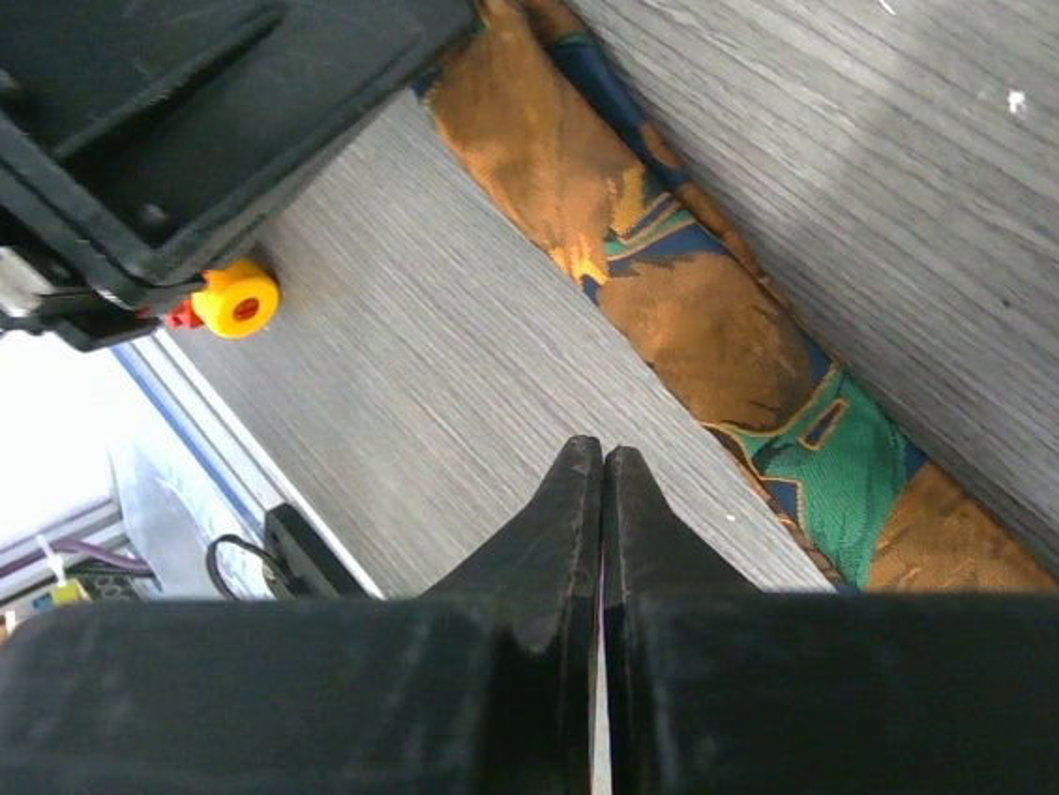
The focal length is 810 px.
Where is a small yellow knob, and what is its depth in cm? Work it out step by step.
Position in the image: (235, 302)
Edge pixels: (207, 327), (264, 270)
Span in pixels = sqrt((264 - 207)^2 + (327 - 270)^2) = 81 px
Real span: about 2.8 cm
Distance from the camera = focal length * real span / span in pixels = 810 * 2.8 / 81 = 28.0 cm
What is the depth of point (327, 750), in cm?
3.0
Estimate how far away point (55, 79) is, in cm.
13.7
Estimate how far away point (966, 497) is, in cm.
14.5
